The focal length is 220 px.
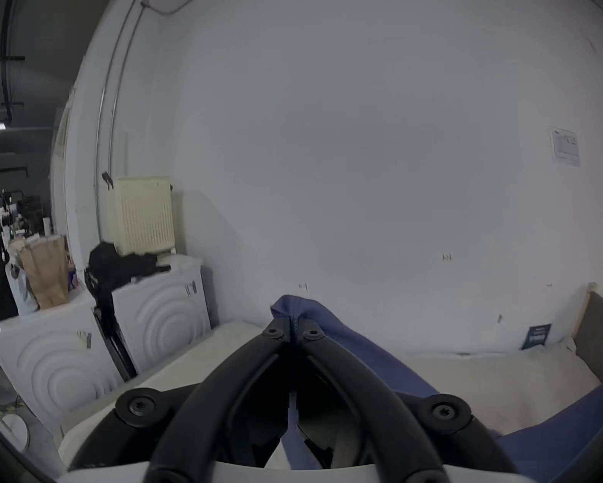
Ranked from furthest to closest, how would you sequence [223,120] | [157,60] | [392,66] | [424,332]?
[157,60], [223,120], [424,332], [392,66]

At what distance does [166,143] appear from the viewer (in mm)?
1291

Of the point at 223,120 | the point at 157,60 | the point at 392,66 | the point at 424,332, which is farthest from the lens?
the point at 157,60

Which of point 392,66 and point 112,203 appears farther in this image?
point 112,203

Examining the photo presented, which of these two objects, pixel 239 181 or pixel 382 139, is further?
pixel 239 181

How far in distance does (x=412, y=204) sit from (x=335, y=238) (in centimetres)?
35.3

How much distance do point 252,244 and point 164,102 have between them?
1.343 meters

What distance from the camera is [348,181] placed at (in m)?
0.867

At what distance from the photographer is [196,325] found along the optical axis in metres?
1.138

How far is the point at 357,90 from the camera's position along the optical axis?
0.753m

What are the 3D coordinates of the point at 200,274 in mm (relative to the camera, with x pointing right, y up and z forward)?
(-581, -198, 1168)

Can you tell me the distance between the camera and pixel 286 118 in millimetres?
907

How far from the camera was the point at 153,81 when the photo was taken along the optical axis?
1263 mm

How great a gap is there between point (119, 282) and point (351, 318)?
3.563 ft

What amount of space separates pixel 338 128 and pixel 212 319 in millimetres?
1435

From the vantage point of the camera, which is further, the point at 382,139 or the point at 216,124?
the point at 216,124

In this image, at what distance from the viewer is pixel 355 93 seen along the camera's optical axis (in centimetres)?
76.0

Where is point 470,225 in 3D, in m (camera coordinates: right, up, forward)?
(0.672, 0.048, 0.698)

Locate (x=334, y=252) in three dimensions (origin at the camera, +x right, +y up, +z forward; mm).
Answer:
(145, -48, 957)

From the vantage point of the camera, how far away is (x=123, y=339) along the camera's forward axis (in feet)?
2.338

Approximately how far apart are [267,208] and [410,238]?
26.36 inches

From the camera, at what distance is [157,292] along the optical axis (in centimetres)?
89.2

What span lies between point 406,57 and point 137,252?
1649 millimetres
